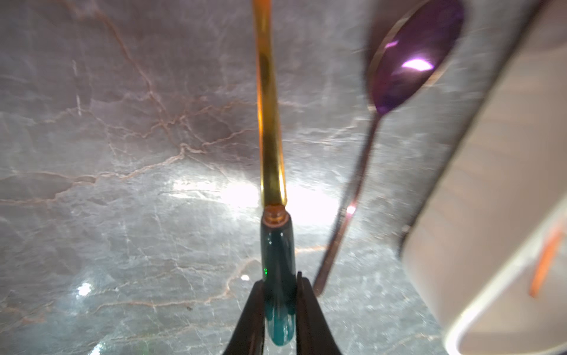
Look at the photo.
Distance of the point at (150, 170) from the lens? 119 millimetres or so.
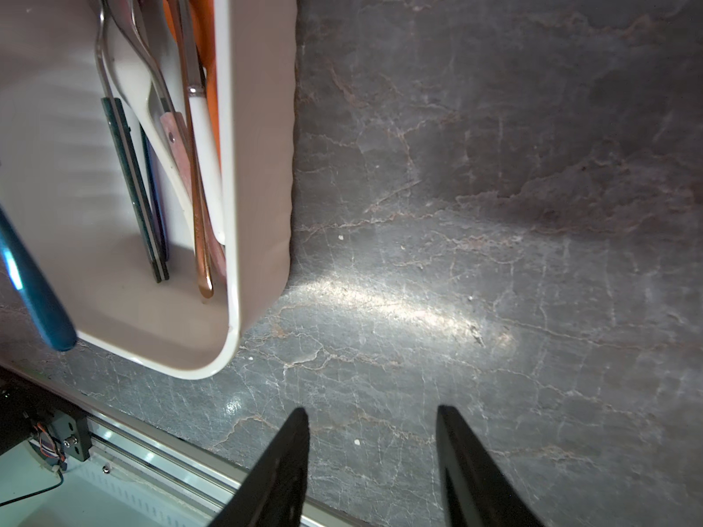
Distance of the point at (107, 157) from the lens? 226 millimetres or so.
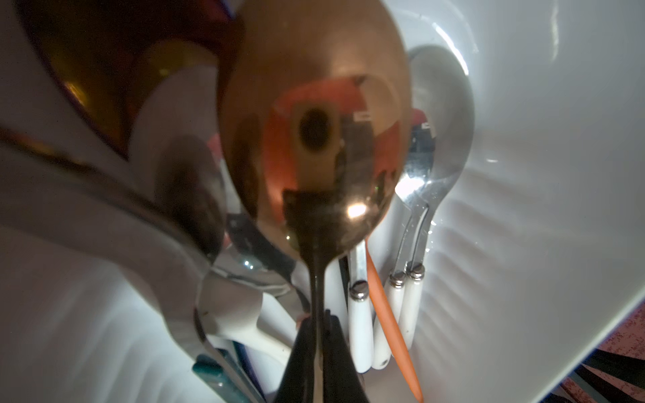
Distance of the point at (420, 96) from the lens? 78 millimetres or so.
